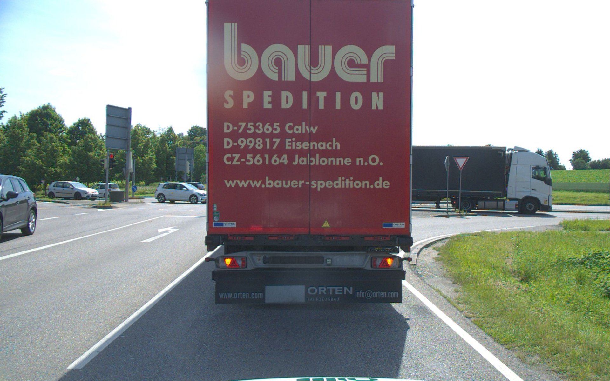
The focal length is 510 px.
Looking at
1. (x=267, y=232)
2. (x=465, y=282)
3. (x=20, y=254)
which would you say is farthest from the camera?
(x=20, y=254)

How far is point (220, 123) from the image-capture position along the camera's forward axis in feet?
20.6

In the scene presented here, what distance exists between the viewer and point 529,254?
41.0ft

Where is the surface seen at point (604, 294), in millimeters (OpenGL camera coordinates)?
(4960, -1712, -8630)

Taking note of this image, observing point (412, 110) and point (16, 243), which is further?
point (16, 243)

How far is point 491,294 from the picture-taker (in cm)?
736

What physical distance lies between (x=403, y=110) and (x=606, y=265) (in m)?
6.85

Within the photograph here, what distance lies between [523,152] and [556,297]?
2582 centimetres

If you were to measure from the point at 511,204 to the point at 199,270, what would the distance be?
26.8 meters

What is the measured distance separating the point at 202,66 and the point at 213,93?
0.34 meters

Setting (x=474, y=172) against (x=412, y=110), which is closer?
(x=412, y=110)

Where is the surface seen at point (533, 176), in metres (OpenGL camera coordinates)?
(14.20, 0.69, -32.53)

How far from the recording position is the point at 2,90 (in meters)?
31.2

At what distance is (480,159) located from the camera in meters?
28.8

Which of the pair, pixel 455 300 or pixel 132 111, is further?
pixel 132 111

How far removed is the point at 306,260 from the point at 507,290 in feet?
10.7

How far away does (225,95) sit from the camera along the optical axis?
622 centimetres

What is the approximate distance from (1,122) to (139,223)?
18.0 m

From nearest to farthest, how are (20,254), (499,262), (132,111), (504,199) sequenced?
(20,254)
(499,262)
(504,199)
(132,111)

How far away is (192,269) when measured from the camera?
30.7 ft

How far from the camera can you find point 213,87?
621 cm

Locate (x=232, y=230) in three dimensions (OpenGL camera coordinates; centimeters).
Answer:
(-95, -50, -627)

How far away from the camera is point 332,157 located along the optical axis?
21.2 feet
